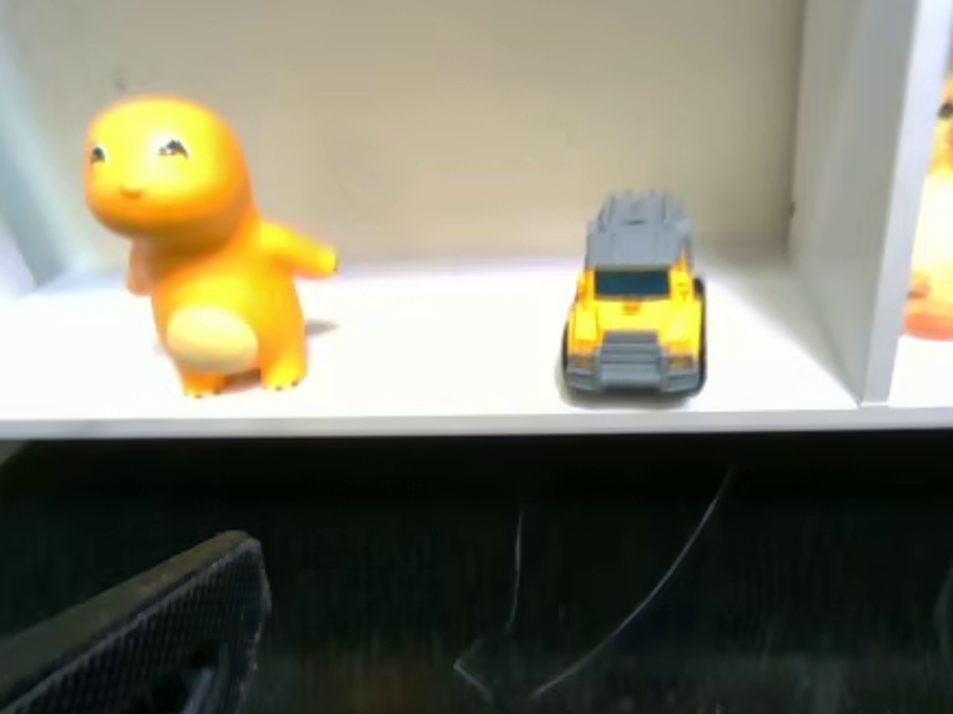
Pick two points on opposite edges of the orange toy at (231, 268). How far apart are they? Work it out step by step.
Actual size ≈ 13.9 cm
Opposite edges: (137, 98), (295, 384)
Apparent size = √((295 − 137)² + (384 − 98)²) = 327 px
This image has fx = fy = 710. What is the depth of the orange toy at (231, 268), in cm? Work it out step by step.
Distance = focal length × actual size / apparent size = 710 × 13.9 / 327 = 30.2 cm
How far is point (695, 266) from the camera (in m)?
0.442
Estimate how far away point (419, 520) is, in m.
0.402
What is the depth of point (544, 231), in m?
0.479
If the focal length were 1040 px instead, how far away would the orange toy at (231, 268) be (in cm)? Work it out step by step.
Distance = focal length × actual size / apparent size = 1040 × 13.9 / 327 = 44.2 cm
